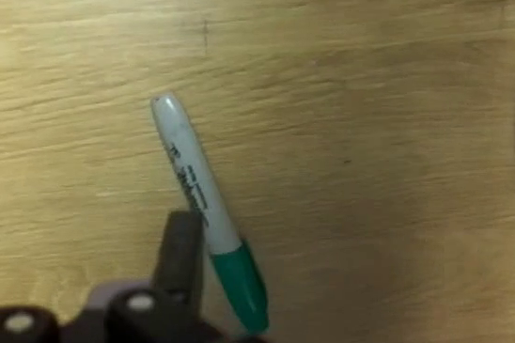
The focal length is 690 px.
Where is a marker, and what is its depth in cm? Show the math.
Pixel: (232, 257)
Edge pixels: (163, 93), (262, 330)
Span in pixels = sqrt((262 - 163)^2 + (330 - 93)^2) = 257 px
True span ≈ 14.0 cm
Depth = focal length * true span / span in pixels = 690 * 14.0 / 257 = 37.6 cm
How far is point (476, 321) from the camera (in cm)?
40.9
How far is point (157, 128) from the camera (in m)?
0.351
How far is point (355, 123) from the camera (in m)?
0.368
